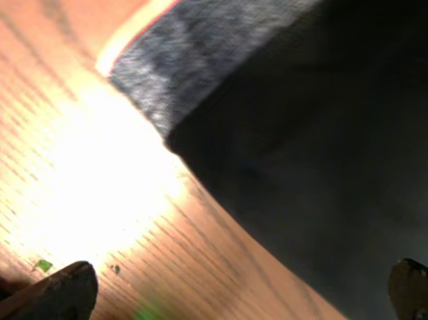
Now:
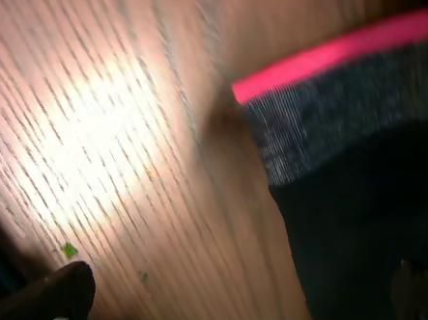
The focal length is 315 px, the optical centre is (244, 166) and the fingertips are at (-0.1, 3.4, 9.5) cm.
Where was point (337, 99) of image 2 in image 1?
[187, 37]
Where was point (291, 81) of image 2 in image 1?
[134, 38]
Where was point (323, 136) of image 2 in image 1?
[187, 77]
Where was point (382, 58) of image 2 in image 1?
out of view
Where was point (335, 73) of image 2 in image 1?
[172, 14]
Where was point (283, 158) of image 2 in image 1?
[157, 112]
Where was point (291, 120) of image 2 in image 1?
[147, 75]
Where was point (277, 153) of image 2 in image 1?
[151, 109]
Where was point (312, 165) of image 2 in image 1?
[188, 108]
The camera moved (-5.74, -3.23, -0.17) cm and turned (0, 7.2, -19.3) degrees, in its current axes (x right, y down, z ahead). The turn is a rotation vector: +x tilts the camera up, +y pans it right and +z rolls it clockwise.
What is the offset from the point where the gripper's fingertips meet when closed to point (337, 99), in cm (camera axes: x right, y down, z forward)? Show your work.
Match in image 1: (187, 37)
Lens distortion: small
Corrected for the turn = (187, 37) rotated by (0, -7.2, 19.3) degrees = (193, 16)
Shift in x = 193 - 337 = -144 px
Pixels from centre = 193 - 244 = -51 px
Depth = (focal length * move right - pixels from centre * move ahead) / shift = (315 * (-5.74) - (-51) * (-0.17)) / (-144) = (-1808.1 - 8.67) / (-144) = -1816.77 / (-144) = 12.6 cm
Right of the camera = (x - centre x) * depth / focal length = (337 - 244) * 12.6 / 315 = 3.7 cm
Down from the camera = (y - centre y) * depth / focal length = (99 - 166) * 12.6 / 315 = -2.7 cm
Offset = (right, down, depth) - fingertips = (3.7, -2.7, 12.6) - (-0.1, 3.4, 9.5) = (3.8, -6.1, 3.1) cm
Would the fingertips close on that exact spot? no
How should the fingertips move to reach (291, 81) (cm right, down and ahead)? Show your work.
Match in image 1: (134, 38)
Lens distortion: small
Corrected for the turn = (134, 38) rotated by (0, -7.2, 19.3) degrees = (140, -5)
Shift in x = 140 - 291 = -151 px
Pixels from centre = 140 - 244 = -104 px
Depth = (focal length * move right - pixels from centre * move ahead) / shift = (315 * (-5.74) - (-104) * (-0.17)) / (-151) = (-1808.1 - 17.68) / (-151) = -1825.78 / (-151) = 12.1 cm
Right of the camera = (x - centre x) * depth / focal length = (291 - 244) * 12.1 / 315 = 1.8 cm
Down from the camera = (y - centre y) * depth / focal length = (81 - 166) * 12.1 / 315 = -3.3 cm
Offset = (right, down, depth) - fingertips = (1.8, -3.3, 12.1) - (-0.1, 3.4, 9.5) = (1.9, -6.7, 2.6) cm
Would the fingertips close on that exact spot? no
